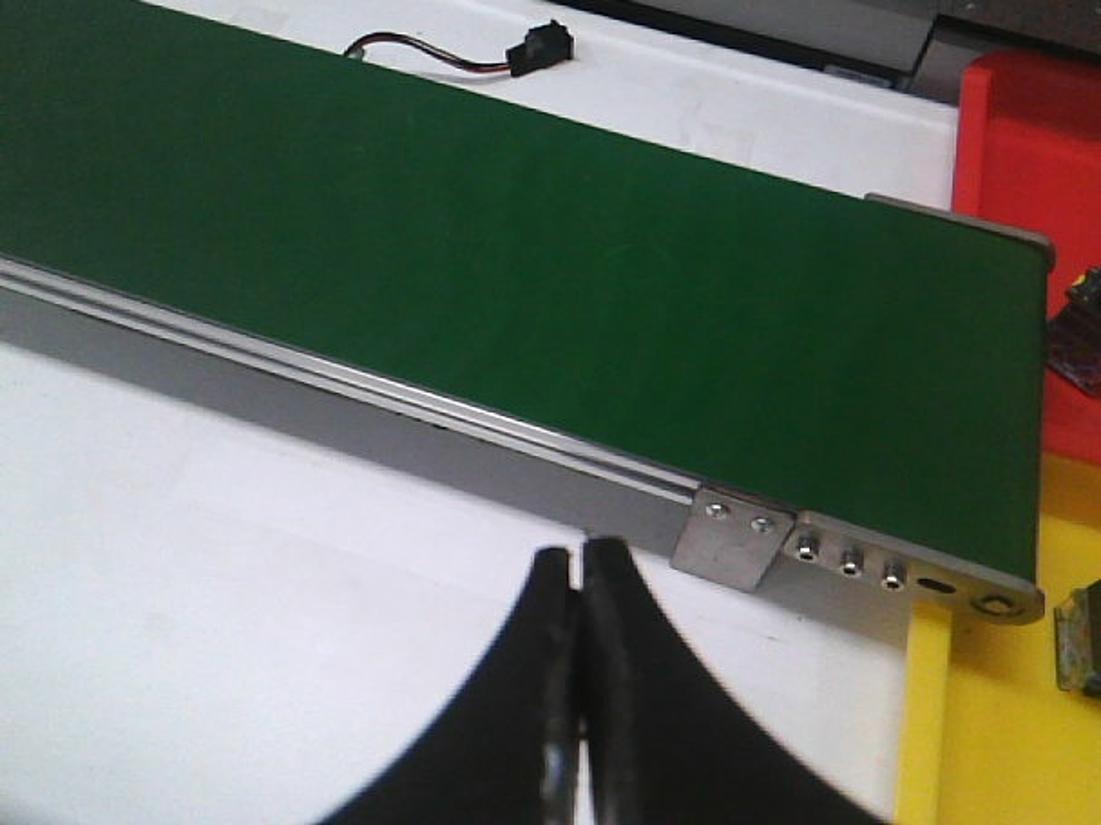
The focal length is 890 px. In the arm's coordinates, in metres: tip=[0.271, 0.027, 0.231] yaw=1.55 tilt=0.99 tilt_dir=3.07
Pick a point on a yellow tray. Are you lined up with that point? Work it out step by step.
Yellow tray: pixel (1000, 748)
Going straight down, the gripper lands: below the image
Gap right in the image ≈ 0.160 m
Gap up in the image ≈ 0.036 m
Image right, in the arm's axes = (cos(yaw), sin(yaw)) = (cos(1.55), sin(1.55)) = (0.021, 1.000)
Image up, in the arm's axes = (-sin(yaw), cos(yaw)) = (-1.000, 0.021)
Move = gap right × image right + gap up × image up = 0.160 × (0.021, 1.000) + 0.036 × (-1.000, 0.021) = (-0.033, 0.161) m
Goal = tip + move = (0.271, 0.027) + (-0.033, 0.161) = (0.238, 0.188) m
Distance to move = √((-0.033)² + 0.161²) = 0.164 m
Lined up (within 0.02 m)? 0.164 ≥ 0.02, so no
